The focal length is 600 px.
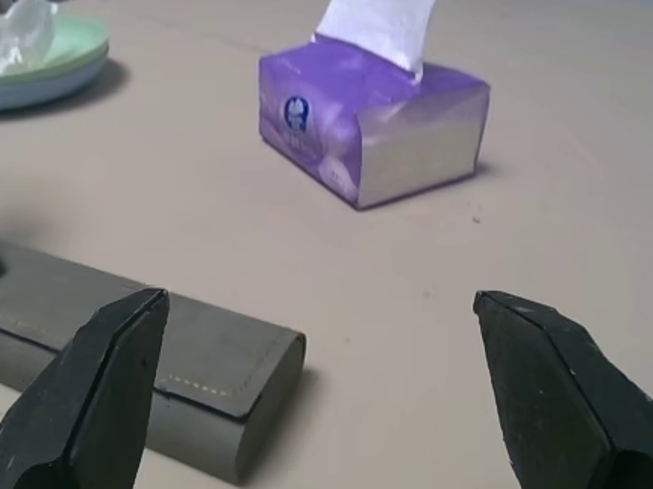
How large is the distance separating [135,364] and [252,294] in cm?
18.0

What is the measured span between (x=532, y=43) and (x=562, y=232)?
1.387 feet

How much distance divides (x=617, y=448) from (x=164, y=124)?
412 mm

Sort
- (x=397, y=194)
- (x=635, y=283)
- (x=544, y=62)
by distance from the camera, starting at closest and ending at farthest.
(x=635, y=283), (x=397, y=194), (x=544, y=62)

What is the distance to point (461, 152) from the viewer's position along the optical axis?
383 millimetres

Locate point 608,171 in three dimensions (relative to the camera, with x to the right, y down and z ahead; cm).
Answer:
(18.7, -4.9, 42.5)

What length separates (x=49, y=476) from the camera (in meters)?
0.072

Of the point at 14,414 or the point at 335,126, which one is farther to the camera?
the point at 335,126

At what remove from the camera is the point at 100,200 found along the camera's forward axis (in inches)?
13.40

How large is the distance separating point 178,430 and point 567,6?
2.860ft

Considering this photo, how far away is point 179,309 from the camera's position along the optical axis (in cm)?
22.4

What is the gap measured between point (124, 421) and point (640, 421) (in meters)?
0.075

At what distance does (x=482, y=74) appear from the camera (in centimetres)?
58.7

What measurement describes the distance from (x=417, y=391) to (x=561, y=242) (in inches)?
5.95

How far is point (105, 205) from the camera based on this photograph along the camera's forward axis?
33.7 centimetres

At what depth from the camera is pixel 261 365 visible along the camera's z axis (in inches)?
7.97

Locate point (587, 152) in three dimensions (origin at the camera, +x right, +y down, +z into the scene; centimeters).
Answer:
(18.4, -6.6, 45.0)

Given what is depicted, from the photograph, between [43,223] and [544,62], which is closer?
[43,223]

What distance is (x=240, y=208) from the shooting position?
0.347 metres

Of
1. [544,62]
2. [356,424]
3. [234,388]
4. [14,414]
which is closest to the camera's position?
[14,414]

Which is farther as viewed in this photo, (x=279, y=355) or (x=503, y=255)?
(x=503, y=255)

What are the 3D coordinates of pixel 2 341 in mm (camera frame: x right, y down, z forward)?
(-123, 37, 213)

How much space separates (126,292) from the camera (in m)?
0.229
